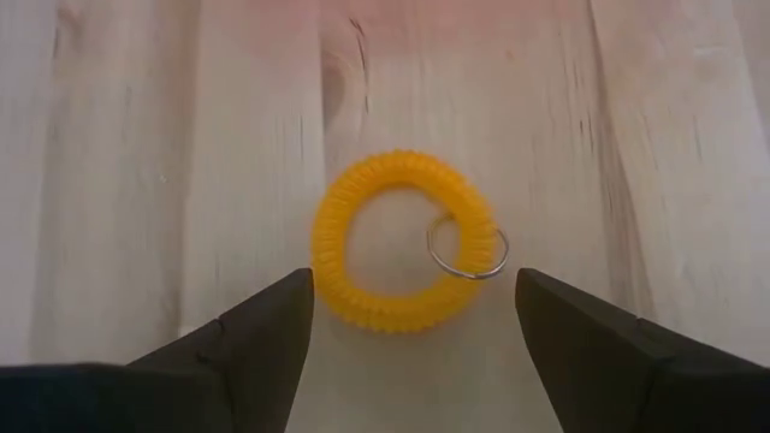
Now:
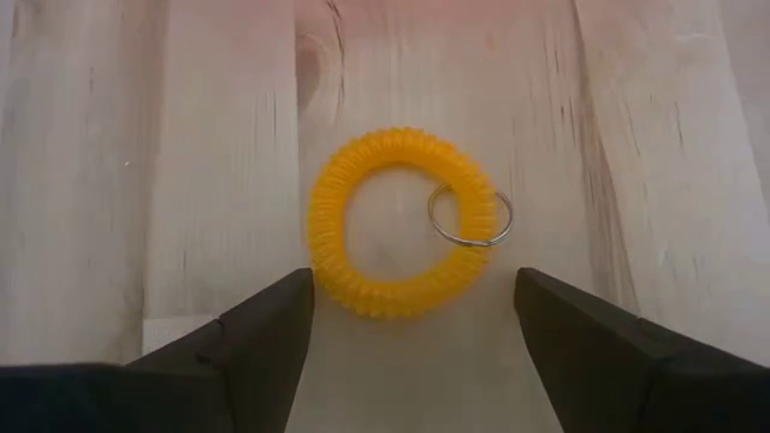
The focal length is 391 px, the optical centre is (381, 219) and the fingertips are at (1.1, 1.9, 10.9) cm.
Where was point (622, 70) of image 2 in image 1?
[640, 85]
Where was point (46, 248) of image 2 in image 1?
[87, 257]
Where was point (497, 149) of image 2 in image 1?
[516, 164]
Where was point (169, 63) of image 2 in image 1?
[200, 80]
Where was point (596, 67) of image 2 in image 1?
[614, 83]
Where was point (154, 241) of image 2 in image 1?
[188, 252]
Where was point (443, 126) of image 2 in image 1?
[462, 142]
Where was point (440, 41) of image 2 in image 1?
[461, 58]
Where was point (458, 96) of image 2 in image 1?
[478, 112]
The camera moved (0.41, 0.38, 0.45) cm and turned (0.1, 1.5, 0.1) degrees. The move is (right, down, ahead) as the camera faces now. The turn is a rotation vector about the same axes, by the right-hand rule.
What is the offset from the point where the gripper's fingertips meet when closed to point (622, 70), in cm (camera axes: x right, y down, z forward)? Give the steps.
Same point in image 1: (640, 85)
Lens distortion: small
Without the rotation = (640, 85) rotated by (-0.1, -1.5, -0.1) degrees = (625, 88)
Shift in y = 88 − 70 = 18 px
Pixels from centre = 88 − 219 = -131 px
Depth = (focal length × move down − pixels from centre × move ahead) ÷ shift = (391 × 0.38 − (-131) × 0.45) ÷ 18 = (148.58 − (-58.95)) ÷ 18 = 207.53 ÷ 18 = 11.5 cm
Right of the camera ≈ 7.2 cm
Down from the camera ≈ -4.5 cm
Offset = (right, down, depth) − fingertips = (7.2, -4.5, 11.5) − (1.1, 1.9, 10.9) = (6.1, -6.4, 0.6) cm
Between the fingers? no
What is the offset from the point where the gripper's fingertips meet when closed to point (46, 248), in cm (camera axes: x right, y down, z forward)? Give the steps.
Same point in image 1: (87, 257)
Lens distortion: small
Without the rotation = (87, 257) rotated by (-0.1, -1.5, -0.1) degrees = (71, 259)
Shift in x = 71 − 46 = 25 px
Pixels from centre = 71 − 381 = -310 px
Depth = (focal length × move right − pixels from centre × move ahead) ÷ shift = (391 × 0.41 − (-310) × 0.45) ÷ 25 = (160.31 − (-139.5)) ÷ 25 = 299.81 ÷ 25 = 12.0 cm
Right of the camera = (x − centre x) × depth ÷ focal length = (46 − 381) × 12.0 ÷ 391 = -10.3 cm
Down from the camera = (y − centre y) × depth ÷ focal length = (248 − 219) × 12.0 ÷ 391 = 0.9 cm
Offset = (right, down, depth) − fingertips = (-10.3, 0.9, 12.0) − (1.1, 1.9, 10.9) = (-11.4, -1.0, 1.1) cm
Between the fingers? no
